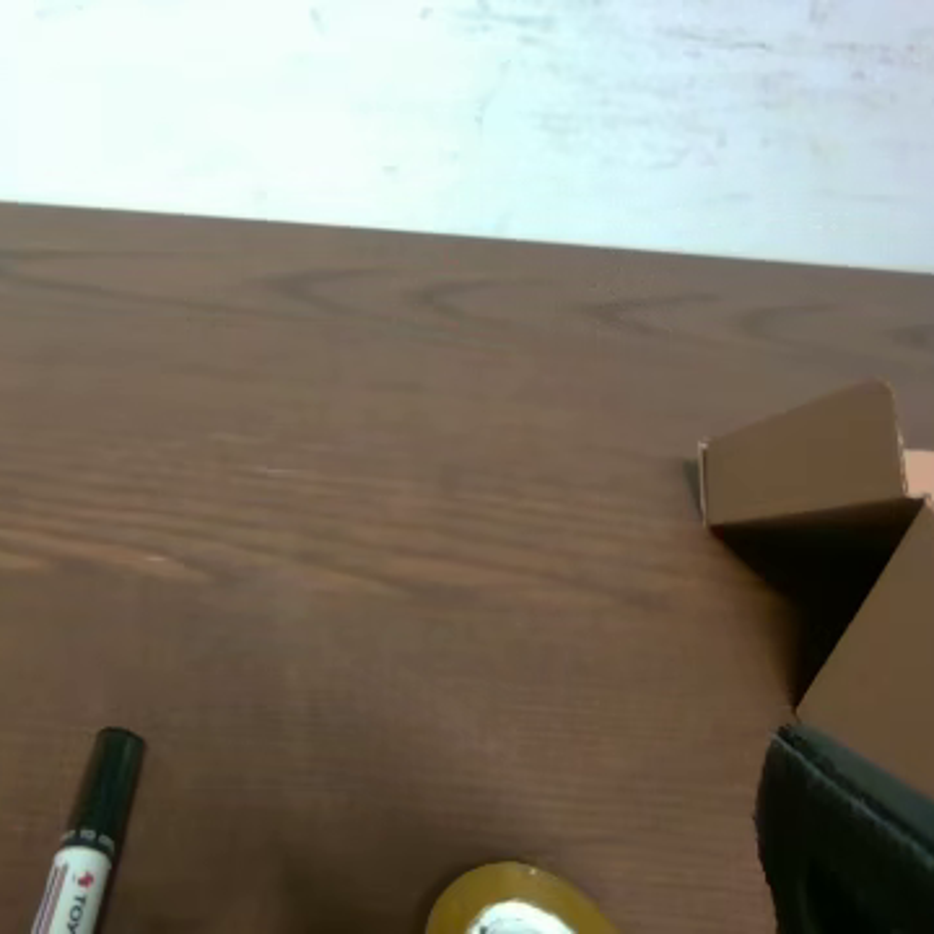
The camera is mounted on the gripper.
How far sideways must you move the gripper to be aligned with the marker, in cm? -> left 7.3
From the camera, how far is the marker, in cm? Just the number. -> 22.3
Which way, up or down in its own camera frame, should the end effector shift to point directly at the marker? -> down
